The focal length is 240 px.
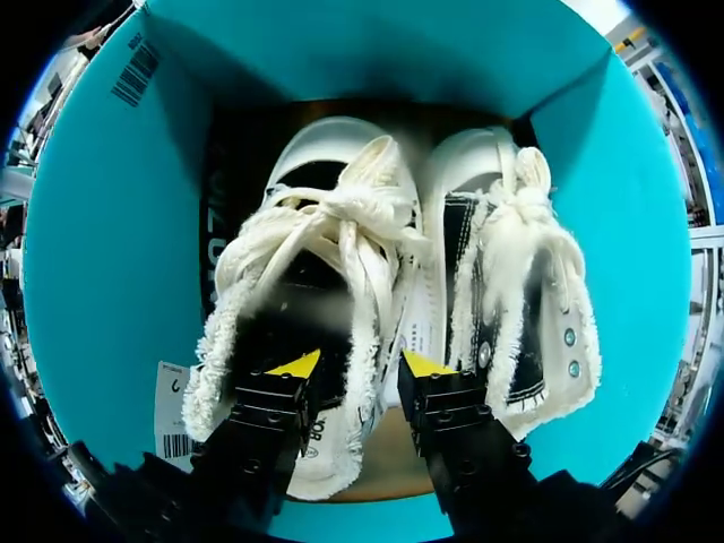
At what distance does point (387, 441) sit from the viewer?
163 mm

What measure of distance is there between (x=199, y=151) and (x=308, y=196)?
10.0cm

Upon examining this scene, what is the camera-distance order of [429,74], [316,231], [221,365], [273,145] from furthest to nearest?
[273,145]
[429,74]
[316,231]
[221,365]

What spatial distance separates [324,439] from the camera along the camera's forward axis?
13.1cm

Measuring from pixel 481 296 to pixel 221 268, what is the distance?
106 mm

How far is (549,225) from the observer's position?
0.089 metres

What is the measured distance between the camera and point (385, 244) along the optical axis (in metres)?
0.090

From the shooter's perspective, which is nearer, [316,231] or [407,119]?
[316,231]

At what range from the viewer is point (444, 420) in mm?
63

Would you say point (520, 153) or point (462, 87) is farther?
point (462, 87)

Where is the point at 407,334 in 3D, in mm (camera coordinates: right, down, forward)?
(32, 48, 169)

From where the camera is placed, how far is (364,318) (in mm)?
84

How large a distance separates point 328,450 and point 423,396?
10.9 centimetres

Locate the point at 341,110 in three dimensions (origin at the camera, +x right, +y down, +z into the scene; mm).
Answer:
(-18, -126, 159)

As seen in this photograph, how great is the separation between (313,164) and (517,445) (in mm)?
140

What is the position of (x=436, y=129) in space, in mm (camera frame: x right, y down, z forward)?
(58, -112, 163)

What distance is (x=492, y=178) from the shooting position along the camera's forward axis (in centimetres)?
11.0

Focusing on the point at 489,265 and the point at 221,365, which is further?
the point at 489,265

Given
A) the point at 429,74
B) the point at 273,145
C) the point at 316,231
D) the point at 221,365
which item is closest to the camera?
the point at 221,365

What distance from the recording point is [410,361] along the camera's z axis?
10.0 cm

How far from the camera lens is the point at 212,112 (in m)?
0.120

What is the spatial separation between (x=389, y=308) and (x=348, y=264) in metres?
0.023

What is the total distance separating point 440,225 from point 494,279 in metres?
0.045
